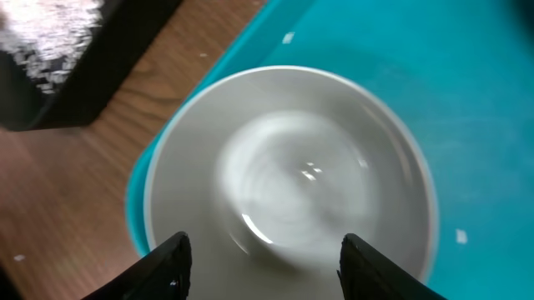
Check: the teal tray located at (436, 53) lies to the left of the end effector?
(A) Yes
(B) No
B
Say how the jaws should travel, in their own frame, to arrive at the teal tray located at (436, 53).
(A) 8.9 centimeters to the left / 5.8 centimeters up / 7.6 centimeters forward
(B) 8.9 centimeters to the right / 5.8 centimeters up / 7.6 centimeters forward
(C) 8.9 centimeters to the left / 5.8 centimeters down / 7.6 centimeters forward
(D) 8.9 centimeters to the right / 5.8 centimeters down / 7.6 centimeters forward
B
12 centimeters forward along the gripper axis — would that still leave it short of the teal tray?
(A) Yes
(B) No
B
